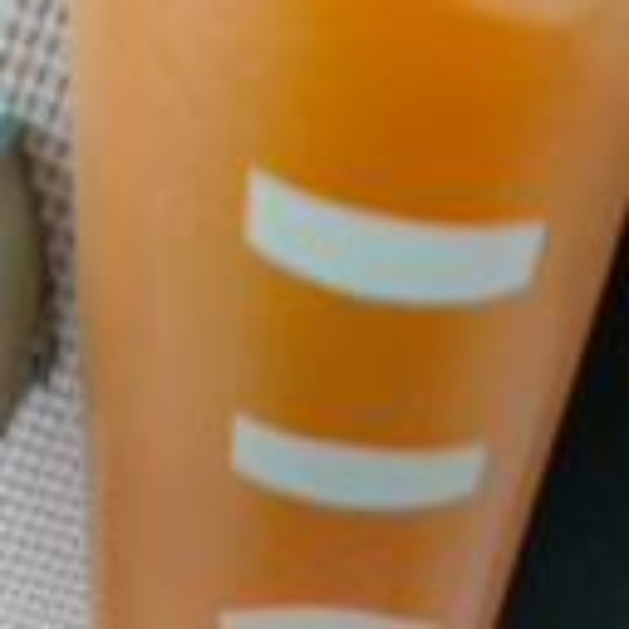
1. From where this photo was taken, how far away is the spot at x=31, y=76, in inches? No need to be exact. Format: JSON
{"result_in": 4}
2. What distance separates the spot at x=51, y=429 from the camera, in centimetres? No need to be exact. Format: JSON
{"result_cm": 10}
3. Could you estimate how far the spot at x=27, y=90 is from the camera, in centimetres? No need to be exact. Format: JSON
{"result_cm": 9}
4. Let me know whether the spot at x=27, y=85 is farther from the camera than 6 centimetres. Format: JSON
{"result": true}
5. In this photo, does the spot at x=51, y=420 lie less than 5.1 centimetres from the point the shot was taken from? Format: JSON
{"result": false}
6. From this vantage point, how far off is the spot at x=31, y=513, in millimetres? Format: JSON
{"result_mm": 111}
